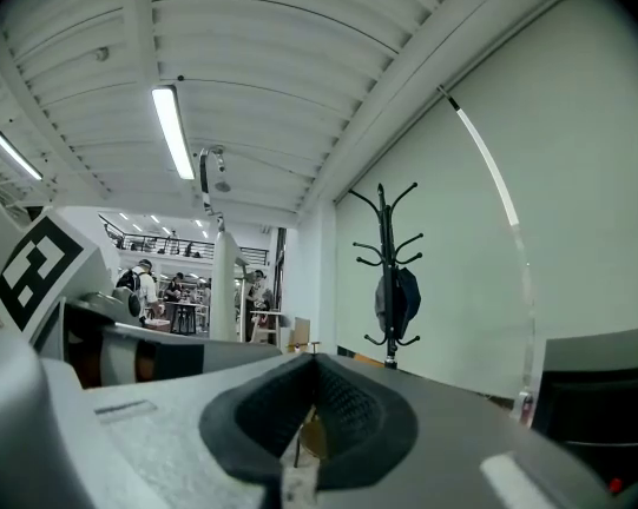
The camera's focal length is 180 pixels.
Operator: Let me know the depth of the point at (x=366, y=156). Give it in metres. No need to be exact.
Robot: around 1.7 m
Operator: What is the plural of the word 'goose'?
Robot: Geese.
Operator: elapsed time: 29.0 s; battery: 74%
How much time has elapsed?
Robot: The elapsed time is 29.0 s.
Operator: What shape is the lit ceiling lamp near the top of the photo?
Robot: It is a long, narrow rectangle.
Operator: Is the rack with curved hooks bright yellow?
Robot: No, it's black.
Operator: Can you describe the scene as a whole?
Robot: A gripper is in the foreground of a large indoor space with a white ceiling and strip lights. A black rack with curved hooks stands by a pale wall on the right. Some people are standing around in the background on the left.
